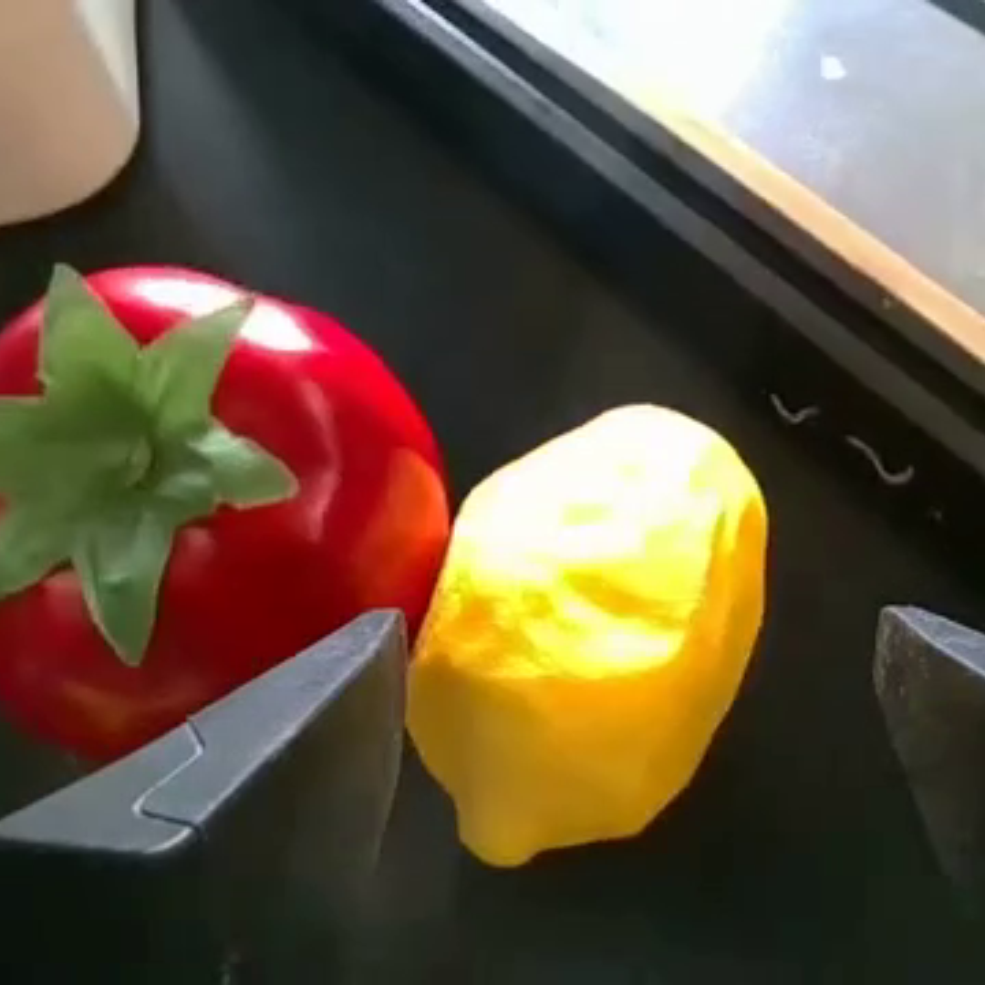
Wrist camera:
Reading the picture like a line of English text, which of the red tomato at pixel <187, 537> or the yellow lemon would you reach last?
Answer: the yellow lemon
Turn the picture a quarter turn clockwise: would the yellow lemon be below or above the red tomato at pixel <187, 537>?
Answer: below
